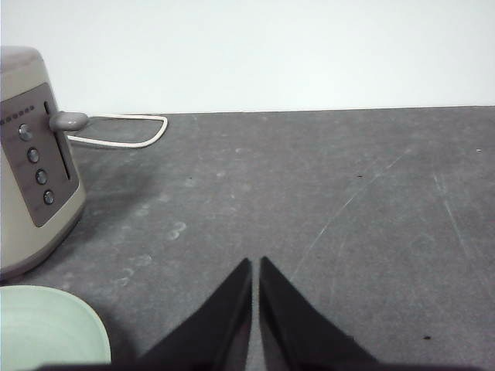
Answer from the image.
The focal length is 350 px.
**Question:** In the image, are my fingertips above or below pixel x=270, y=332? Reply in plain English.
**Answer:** In the image, the fingertips are above pixel x=270, y=332.

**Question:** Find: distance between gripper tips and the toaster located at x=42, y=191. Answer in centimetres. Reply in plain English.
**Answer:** Roughly 26.9 cm.

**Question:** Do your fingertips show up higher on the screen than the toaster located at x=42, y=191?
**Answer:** No.

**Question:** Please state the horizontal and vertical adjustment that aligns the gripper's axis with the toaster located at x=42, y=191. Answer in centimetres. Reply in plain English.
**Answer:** Shift 18.9 cm left and 4.7 cm down.

